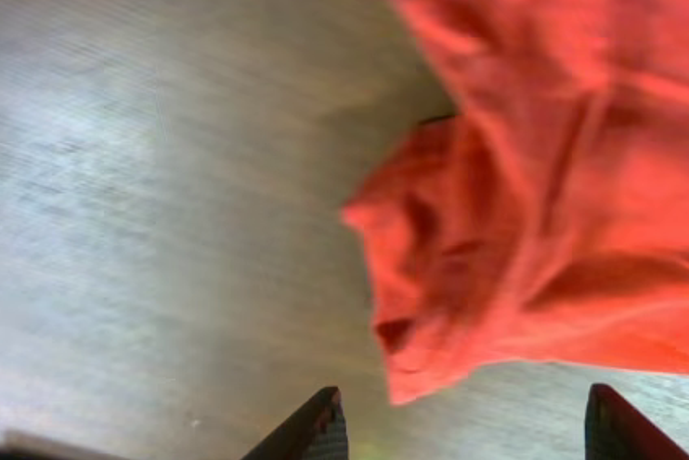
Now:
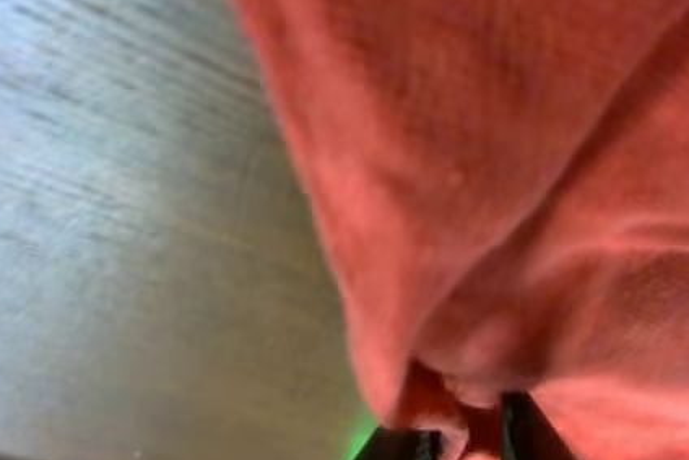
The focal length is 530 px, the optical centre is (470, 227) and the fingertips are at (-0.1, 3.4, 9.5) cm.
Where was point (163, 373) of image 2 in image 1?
[211, 312]
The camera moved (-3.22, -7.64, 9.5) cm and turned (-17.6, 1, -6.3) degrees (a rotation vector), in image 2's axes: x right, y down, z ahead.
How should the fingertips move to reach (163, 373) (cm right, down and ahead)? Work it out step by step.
Same point in image 1: (211, 312)
Lens distortion: small
With the camera's turn undone = (211, 312) rotated by (17.6, -1, 6.3) degrees = (199, 118)
Disparity in y = 118 - 373 = -255 px
Pixels from centre = 118 - 227 = -109 px
Depth = (focal length · move down - pixels from centre · move ahead) / disparity = (530 · (-7.64) - (-109) · 9.5) / (-255) = (-4049.2 - (-1035.5)) / (-255) = -3013.7 / (-255) = 11.8 cm
Right of the camera = (x - centre x) · depth / focal length = (163 - 470) · 11.8 / 530 = -6.8 cm
Down from the camera = (y - centre y) · depth / focal length = (373 - 227) · 11.8 / 530 = 3.3 cm
From the fingertips = (right, down, depth) - fingertips = (-6.8, 3.3, 11.8) - (-0.1, 3.4, 9.5) = (-6.7, -0.1, 2.3) cm
Would closing now pinch that exact spot? no
